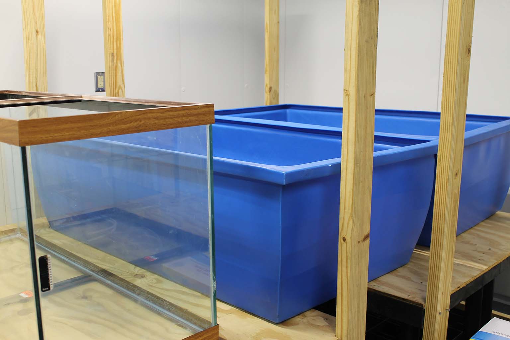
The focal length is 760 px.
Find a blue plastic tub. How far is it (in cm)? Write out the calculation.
Pixel: (268, 206)
Endpoints: (38, 178), (424, 221)
Size in pixels = √((424 − 38)² + (221 − 178)²) = 388 px
Physical size ≈ 120.0 cm
Depth = focal length × physical size ÷ size in pixels = 760 × 120.0 ÷ 388 = 235.1 cm
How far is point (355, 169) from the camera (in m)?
2.13
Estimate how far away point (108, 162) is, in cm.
180.1
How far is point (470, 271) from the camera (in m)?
2.79
